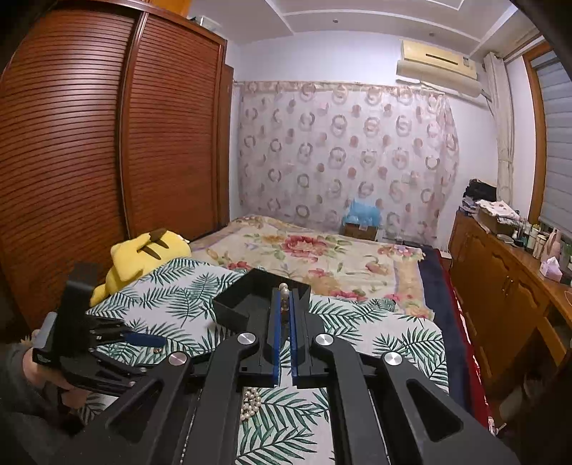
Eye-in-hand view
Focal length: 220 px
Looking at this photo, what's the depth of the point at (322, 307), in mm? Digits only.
416
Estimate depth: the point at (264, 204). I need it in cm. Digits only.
243.1
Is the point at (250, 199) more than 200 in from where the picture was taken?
No.
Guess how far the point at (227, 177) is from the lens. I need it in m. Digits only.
2.288
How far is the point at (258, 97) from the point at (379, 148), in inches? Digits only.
53.9
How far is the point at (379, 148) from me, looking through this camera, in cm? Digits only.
181.7
